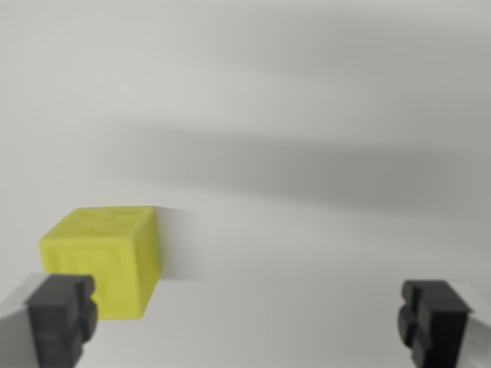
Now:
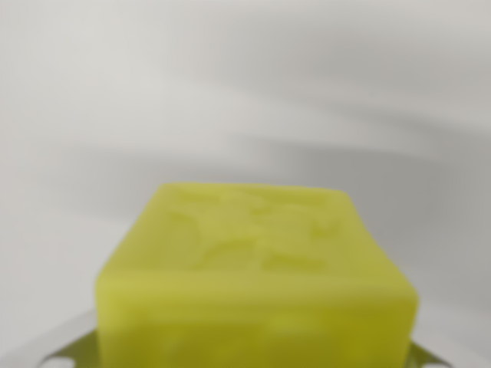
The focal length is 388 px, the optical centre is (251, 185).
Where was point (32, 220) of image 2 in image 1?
out of view
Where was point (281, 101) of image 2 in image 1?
[129, 184]
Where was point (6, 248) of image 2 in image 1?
out of view
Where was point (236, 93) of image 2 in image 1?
[96, 181]
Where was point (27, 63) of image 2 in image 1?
out of view
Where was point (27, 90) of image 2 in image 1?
out of view
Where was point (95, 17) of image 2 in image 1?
out of view
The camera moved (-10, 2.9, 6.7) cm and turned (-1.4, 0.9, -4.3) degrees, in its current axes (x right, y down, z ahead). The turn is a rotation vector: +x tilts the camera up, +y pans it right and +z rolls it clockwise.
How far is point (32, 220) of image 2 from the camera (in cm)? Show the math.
Same point in image 1: out of view, so can't triangulate
Depth by eye: about 22.0 cm
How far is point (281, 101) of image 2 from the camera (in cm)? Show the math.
Same point in image 1: (129, 184)
Lens distortion: small
Corrected for the turn = (129, 184) rotated by (1.4, -0.9, 4.3) degrees = (123, 165)
Disparity in x = 123 - 281 = -158 px
Pixels from centre = 123 - 251 = -128 px
Depth = (focal length * move right - pixels from centre * move ahead) / disparity = (388 * (-10) - (-128) * 6.7) / (-158) = (-3880 - (-857.6)) / (-158) = -3022.4 / (-158) = 19.1 cm
